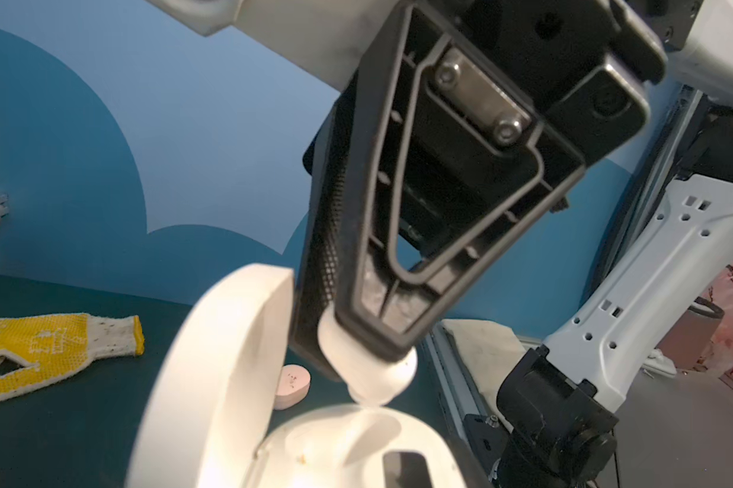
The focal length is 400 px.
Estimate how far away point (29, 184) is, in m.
0.584
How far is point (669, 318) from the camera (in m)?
0.329
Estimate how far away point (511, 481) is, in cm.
38.6
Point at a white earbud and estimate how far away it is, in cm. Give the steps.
Pixel: (381, 382)
Edge pixels: (319, 343), (407, 386)
Apparent size = √((407 − 319)² + (386 − 343)²) = 98 px
Physical size ≈ 2.1 cm
Depth = focal length × physical size / apparent size = 400 × 2.1 / 98 = 8.6 cm
